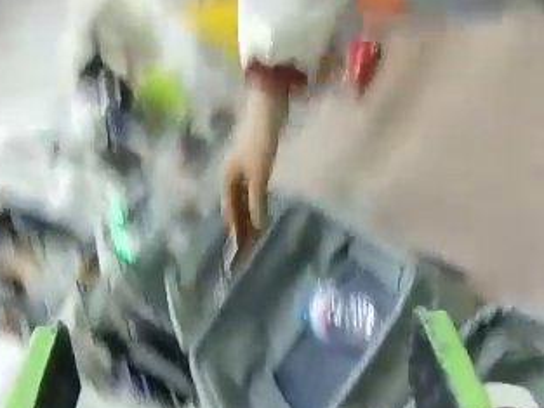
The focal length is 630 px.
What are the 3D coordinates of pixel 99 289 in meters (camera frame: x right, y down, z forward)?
(-0.727, 0.368, 2.605)

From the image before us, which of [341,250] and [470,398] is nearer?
[470,398]

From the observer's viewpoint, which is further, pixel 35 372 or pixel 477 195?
pixel 477 195

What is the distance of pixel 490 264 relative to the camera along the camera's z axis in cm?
51.0

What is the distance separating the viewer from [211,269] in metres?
1.007

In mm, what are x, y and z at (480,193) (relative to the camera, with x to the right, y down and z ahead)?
(199, -8, 581)

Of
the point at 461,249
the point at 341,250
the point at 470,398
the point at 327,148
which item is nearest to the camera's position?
the point at 470,398

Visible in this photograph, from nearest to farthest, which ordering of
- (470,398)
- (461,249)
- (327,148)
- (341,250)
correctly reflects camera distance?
1. (470,398)
2. (461,249)
3. (341,250)
4. (327,148)

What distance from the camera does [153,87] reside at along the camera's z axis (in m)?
5.166

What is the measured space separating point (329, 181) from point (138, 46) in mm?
4637

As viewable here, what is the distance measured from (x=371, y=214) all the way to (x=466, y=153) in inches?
5.88

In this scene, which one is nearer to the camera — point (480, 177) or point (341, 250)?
point (480, 177)

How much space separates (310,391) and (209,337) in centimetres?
13.4

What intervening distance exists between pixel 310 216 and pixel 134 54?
483.3 centimetres

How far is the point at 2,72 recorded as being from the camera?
16.034ft

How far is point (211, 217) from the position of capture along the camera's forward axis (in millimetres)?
1016

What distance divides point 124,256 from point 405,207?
183.3 cm

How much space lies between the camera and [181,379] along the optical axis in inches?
102.79

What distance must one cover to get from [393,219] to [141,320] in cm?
212.7

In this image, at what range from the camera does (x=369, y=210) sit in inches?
29.72

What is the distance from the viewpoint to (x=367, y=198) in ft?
2.563

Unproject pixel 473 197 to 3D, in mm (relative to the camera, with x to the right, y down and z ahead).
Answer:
(194, -5, 589)

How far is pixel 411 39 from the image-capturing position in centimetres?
96.1
